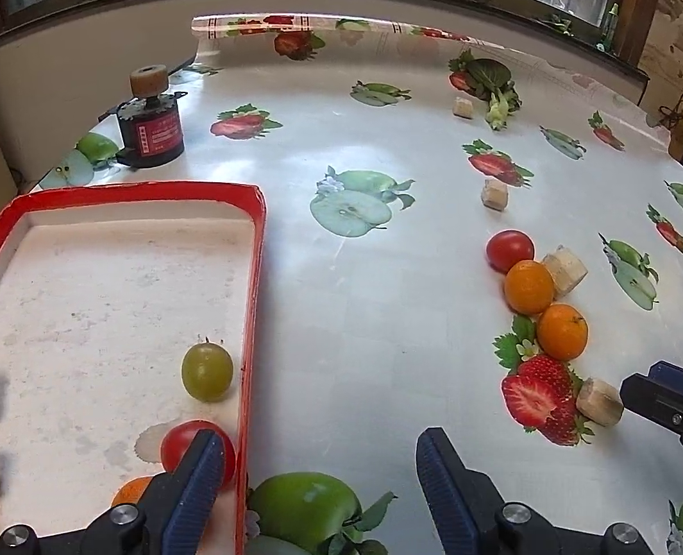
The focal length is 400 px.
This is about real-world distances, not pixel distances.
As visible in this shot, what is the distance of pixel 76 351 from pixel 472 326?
9.34 inches

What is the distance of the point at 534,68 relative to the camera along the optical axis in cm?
52.3

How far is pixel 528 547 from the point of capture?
0.191ft

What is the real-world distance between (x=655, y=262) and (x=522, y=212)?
17.2 centimetres

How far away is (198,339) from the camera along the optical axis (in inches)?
8.05

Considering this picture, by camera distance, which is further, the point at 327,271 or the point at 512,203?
the point at 512,203

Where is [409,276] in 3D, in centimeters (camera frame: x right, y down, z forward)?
(4.5, -0.1, 25.8)

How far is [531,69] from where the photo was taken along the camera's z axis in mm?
526

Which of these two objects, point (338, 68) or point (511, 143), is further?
point (338, 68)

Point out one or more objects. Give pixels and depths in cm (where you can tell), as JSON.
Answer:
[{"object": "red tomato", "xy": [186, 441]}, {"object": "red-rimmed tray", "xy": [254, 273], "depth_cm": 20.8}, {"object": "black-and-red jar", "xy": [151, 131], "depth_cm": 30.5}, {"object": "orange", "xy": [128, 491], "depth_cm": 12.2}, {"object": "green grape", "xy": [206, 370], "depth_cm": 17.2}]

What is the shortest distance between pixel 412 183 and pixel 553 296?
157mm

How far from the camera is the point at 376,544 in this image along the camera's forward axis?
5.69 inches

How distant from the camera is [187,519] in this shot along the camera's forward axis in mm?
74

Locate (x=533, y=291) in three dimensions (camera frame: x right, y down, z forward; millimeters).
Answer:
(121, 6, 230)

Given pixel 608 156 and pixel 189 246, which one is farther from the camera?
pixel 608 156

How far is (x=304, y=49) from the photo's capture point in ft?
1.75

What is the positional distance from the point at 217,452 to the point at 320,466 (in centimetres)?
7.9

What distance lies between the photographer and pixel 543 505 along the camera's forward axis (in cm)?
15.9
